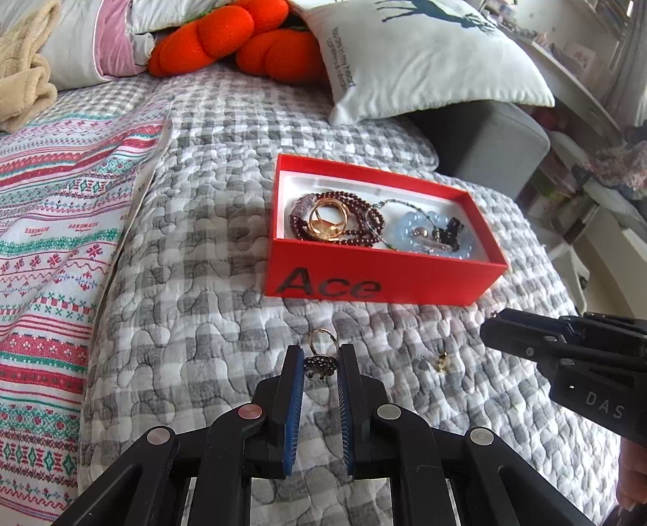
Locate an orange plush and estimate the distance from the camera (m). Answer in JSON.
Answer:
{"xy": [242, 41], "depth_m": 0.488}

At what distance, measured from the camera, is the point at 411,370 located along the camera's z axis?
0.20 m

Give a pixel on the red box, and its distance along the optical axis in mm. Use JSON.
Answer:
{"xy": [384, 278], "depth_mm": 203}

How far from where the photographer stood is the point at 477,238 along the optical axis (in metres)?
0.24

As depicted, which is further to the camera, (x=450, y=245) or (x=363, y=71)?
(x=363, y=71)

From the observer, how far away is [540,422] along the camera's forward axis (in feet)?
0.60

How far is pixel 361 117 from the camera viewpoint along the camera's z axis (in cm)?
44.5

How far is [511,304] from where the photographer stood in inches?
10.37

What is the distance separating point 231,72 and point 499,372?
0.74 m

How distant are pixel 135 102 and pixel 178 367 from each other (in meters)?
0.61

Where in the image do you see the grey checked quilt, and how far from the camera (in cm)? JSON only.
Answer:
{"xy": [194, 323], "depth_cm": 18.0}

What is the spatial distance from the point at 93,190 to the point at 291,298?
0.29 meters

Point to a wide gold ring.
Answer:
(330,220)

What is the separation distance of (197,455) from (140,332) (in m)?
0.14

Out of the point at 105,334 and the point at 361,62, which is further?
the point at 361,62

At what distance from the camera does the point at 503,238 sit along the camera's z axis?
0.34 metres

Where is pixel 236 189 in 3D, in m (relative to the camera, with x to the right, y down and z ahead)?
(-0.082, -0.077, 0.266)

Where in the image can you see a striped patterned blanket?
(53, 226)

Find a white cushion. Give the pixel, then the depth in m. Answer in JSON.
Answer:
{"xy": [420, 60], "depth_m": 0.358}

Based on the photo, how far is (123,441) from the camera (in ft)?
0.41

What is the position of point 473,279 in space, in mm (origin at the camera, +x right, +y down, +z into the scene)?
(116, 6, 213)

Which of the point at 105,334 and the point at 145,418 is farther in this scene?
the point at 105,334

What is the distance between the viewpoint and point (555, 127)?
1046mm
